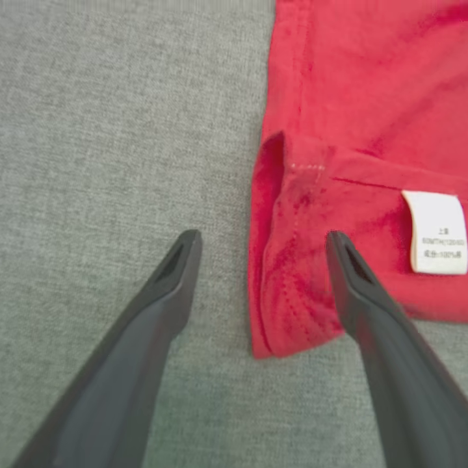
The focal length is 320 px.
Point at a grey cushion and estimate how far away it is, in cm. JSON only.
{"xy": [47, 121], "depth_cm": 10.9}
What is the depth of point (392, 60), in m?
0.16
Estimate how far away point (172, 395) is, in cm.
9.9
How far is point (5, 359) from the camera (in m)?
0.09
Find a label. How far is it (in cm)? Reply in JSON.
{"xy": [441, 238], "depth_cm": 11.8}
